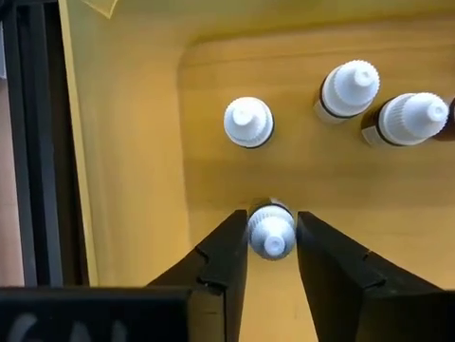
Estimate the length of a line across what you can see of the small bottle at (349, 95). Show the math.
Real span ≈ 1.7 cm
Edges: (328, 74), (364, 109)
Span in pixels = √((364 − 328)² + (109 − 74)²) = 50 px
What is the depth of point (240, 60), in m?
0.142
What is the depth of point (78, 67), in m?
0.142
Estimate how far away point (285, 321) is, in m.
0.147
